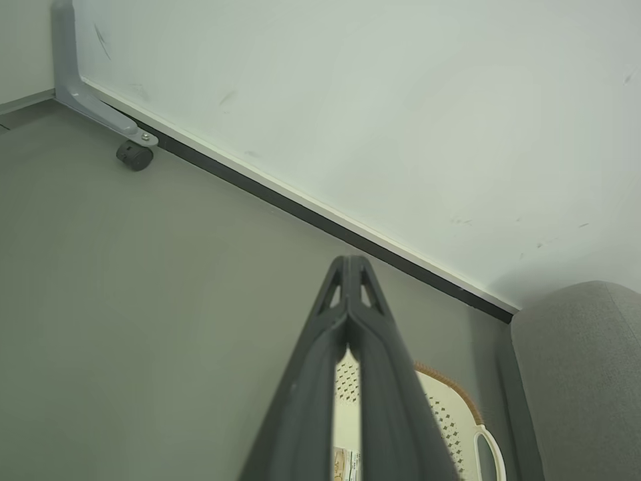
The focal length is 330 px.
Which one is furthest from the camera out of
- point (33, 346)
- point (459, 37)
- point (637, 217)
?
point (637, 217)

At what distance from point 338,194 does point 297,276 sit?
0.206m

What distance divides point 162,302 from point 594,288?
0.790 m

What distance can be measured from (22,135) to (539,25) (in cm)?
90.9

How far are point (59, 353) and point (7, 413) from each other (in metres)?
0.082

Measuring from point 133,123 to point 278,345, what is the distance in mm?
511

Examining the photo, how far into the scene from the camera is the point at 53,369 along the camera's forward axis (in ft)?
1.344

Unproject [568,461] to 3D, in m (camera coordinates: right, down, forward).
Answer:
(0.393, 0.352, 0.452)

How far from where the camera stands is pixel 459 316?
0.808 meters

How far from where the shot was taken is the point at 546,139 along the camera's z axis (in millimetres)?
569

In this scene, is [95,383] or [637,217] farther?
[637,217]

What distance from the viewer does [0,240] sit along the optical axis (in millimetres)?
484

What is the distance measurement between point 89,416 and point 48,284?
0.202 m

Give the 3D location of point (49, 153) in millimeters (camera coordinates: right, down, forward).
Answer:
(-494, -158, 614)

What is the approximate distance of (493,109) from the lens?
1.842 ft

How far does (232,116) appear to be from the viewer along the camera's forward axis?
67.4cm

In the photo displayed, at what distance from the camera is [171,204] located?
0.660 meters

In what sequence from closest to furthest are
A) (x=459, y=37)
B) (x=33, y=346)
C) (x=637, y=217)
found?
(x=33, y=346) < (x=459, y=37) < (x=637, y=217)

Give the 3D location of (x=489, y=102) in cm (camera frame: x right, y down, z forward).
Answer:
(29.9, -24.5, 55.7)

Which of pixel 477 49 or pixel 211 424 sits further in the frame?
pixel 477 49

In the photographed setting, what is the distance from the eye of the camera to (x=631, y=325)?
49.4 centimetres

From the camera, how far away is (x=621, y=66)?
18.81 inches
